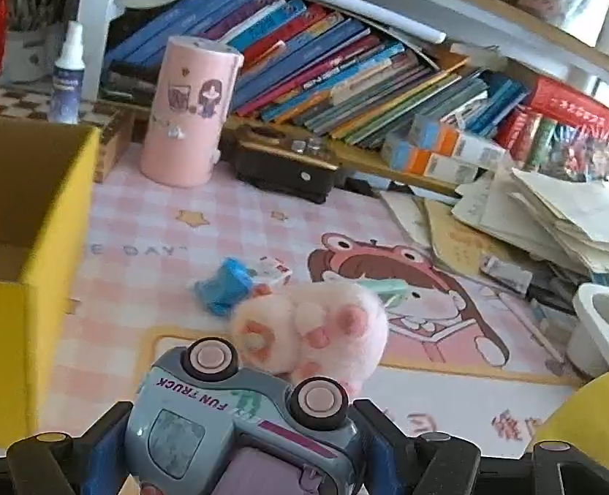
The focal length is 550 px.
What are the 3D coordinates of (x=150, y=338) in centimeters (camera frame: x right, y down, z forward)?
(-10.8, 6.4, 37.1)

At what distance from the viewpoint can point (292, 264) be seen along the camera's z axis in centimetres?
52.4

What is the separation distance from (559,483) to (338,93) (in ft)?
2.42

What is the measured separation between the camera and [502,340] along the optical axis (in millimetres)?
525

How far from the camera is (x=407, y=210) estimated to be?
0.73m

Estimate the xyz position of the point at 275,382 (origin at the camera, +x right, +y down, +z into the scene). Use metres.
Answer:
(-0.006, 0.031, 0.121)

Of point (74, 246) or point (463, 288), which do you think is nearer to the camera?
point (74, 246)

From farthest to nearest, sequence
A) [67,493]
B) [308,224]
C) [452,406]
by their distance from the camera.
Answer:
[308,224] → [452,406] → [67,493]

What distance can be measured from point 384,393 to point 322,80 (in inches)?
19.51

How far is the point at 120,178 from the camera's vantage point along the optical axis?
22.37 inches

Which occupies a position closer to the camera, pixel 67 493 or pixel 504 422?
pixel 67 493

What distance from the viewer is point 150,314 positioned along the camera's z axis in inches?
15.46

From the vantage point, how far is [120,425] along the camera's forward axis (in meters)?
0.11

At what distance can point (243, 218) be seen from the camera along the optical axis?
576mm

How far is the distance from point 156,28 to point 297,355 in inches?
20.88

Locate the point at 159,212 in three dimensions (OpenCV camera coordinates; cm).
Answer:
(-14.5, -3.6, 53.2)

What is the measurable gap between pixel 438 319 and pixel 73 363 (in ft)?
1.11

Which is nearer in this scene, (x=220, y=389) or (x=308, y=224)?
(x=220, y=389)

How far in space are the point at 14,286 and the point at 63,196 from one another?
89mm

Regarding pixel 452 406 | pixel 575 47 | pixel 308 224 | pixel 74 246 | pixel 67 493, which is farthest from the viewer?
pixel 575 47

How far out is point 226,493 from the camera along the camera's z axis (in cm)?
10.4

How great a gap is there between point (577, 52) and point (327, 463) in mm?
783

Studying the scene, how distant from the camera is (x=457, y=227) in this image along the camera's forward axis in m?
0.72
